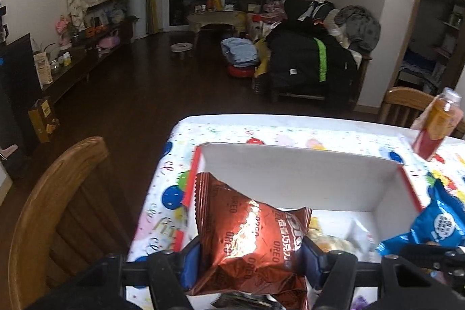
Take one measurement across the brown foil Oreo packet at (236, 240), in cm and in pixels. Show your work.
Physical span ≈ 5.4 cm
Endpoints: (199, 238), (301, 244)
Span in the image = √((301 - 199)² + (244 - 238)²) = 102 px
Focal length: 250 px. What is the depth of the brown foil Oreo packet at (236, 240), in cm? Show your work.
Depth = focal length · physical span / span in the image = 250 · 5.4 / 102 = 13.2 cm
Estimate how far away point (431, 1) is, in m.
2.18
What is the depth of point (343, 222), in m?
0.36
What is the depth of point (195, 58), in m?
2.75
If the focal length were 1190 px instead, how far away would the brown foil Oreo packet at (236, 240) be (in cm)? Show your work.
Depth = focal length · physical span / span in the image = 1190 · 5.4 / 102 = 63.0 cm
